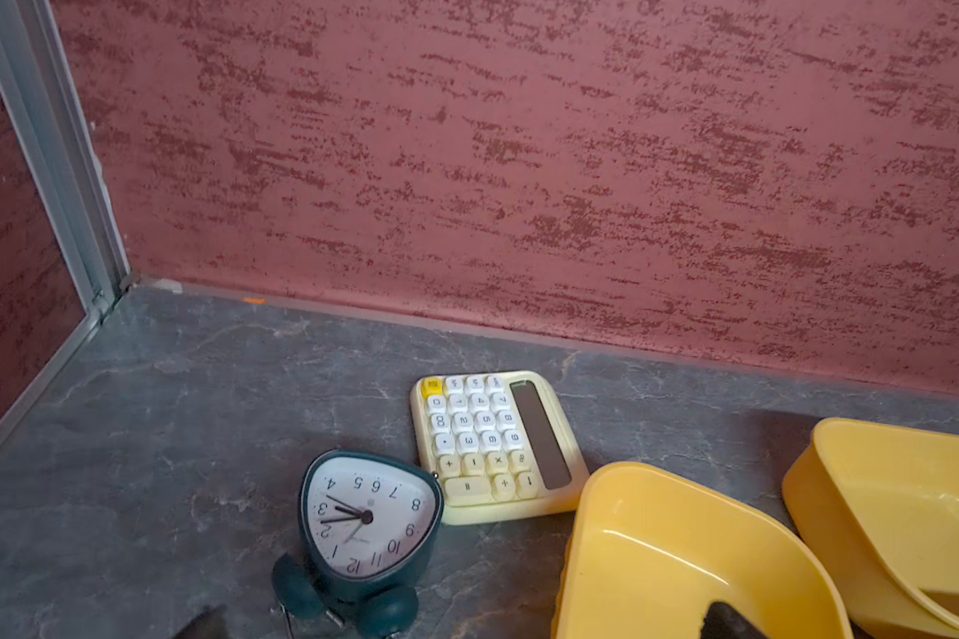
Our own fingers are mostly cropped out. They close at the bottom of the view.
Determine whether the cream calculator at pixel [491, 426] is within 37 cm of the end-effector fingertips.

Yep.

